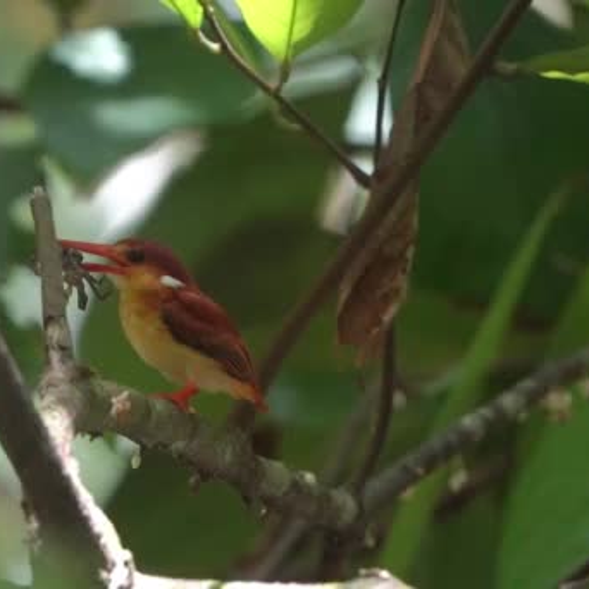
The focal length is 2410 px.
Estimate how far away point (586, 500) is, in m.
1.412
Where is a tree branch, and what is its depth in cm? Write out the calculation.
Position in the image: (210, 450)
Endpoints: (76, 388), (352, 519)
Size in the image = sqrt((352 - 76)^2 + (519 - 388)^2) = 306 px
Physical size ≈ 13.8 cm
Distance = focal length * physical size / size in the image = 2410 * 13.8 / 306 = 108.7 cm
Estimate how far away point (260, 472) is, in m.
1.132
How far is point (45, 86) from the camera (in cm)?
165.0
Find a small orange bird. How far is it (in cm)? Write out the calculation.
Position in the image: (174, 321)
Endpoints: (64, 240), (260, 410)
Size in the image = sqrt((260 - 64)^2 + (410 - 240)^2) = 259 px
Physical size ≈ 12.4 cm
Distance = focal length * physical size / size in the image = 2410 * 12.4 / 259 = 115.4 cm
